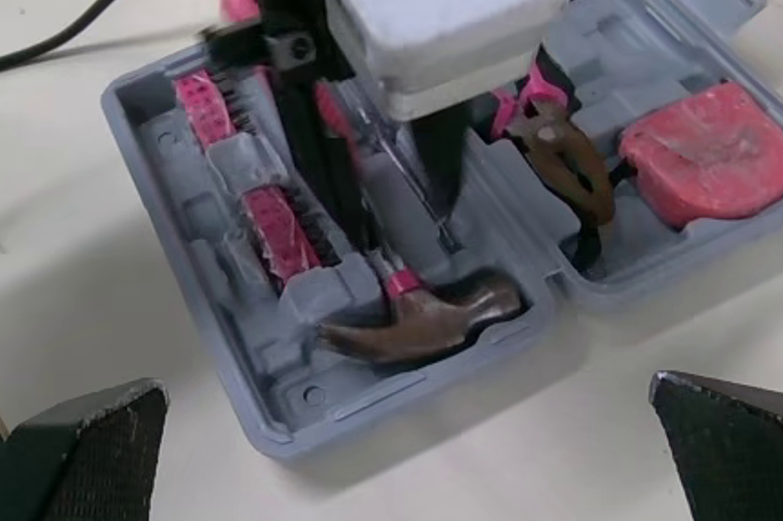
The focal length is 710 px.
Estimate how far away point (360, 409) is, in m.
0.248
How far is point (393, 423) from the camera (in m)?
0.257
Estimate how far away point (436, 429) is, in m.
0.256
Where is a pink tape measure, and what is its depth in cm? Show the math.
Position in the image: (709, 151)
Edges: (646, 196), (774, 121)
Size in pixels = √((774 − 646)² + (196 − 121)²) = 148 px
True size ≈ 5.9 cm
Distance = focal length × true size ÷ size in pixels = 710 × 5.9 ÷ 148 = 28.3 cm
